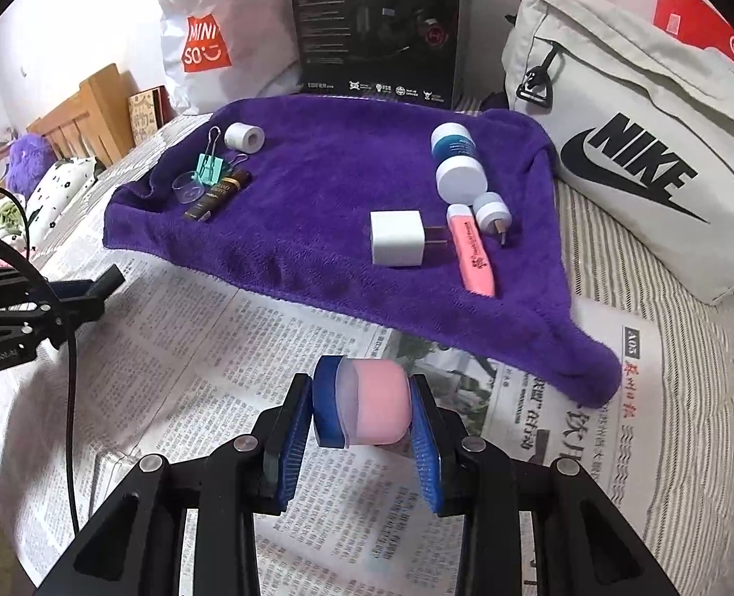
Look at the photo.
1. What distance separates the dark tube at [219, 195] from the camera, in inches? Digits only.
8.9
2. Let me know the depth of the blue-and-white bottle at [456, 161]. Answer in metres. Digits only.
0.196
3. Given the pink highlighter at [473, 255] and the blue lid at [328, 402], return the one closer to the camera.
blue lid
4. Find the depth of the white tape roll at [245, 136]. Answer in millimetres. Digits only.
261
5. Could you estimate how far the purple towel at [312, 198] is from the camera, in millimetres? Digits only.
230
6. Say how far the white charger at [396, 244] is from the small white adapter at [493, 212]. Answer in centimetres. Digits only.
6.9
